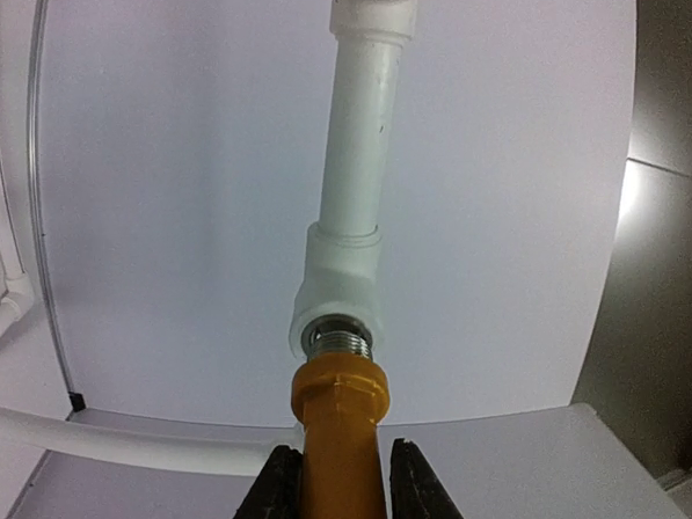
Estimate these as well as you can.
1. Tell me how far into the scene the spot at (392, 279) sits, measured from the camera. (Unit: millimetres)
564 millimetres
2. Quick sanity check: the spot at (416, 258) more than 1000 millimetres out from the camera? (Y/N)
N
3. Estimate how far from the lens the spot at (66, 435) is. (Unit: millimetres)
228 millimetres
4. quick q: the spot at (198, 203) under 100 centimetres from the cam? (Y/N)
Y
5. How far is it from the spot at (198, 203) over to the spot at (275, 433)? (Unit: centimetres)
38.7 centimetres
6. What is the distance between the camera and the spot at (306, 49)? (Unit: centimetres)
45.5 centimetres
